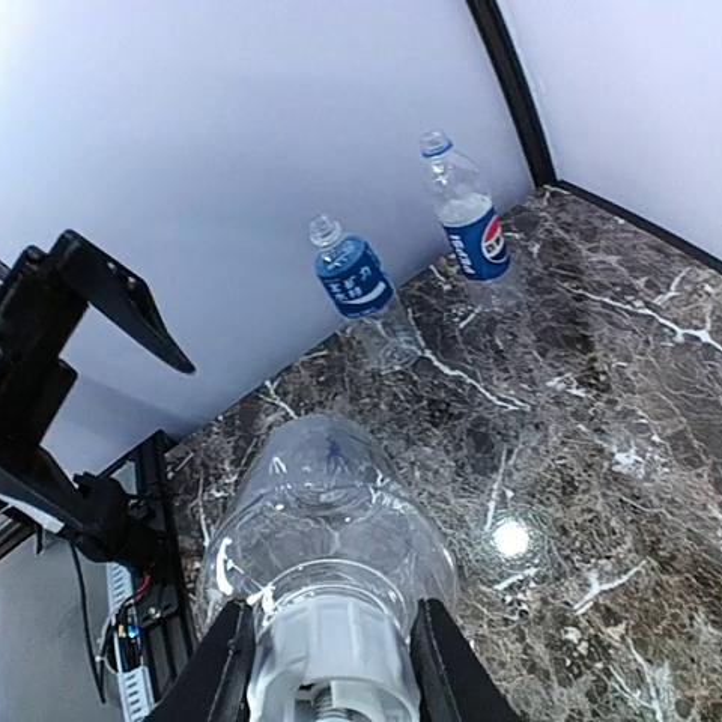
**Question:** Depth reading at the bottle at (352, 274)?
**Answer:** Approximately 51.4 cm.

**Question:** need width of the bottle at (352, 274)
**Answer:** Approximately 6.2 cm.

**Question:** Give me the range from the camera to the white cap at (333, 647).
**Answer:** Approximately 7.6 cm.

